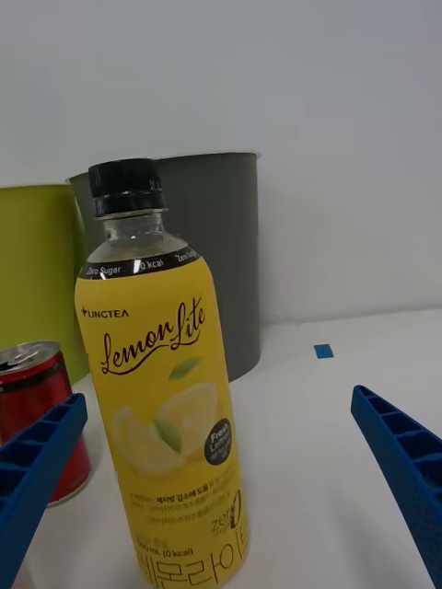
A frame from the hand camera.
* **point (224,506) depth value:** 0.17 m
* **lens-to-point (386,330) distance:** 0.46 m
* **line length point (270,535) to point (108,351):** 0.15 m
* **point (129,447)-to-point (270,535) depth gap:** 0.05 m
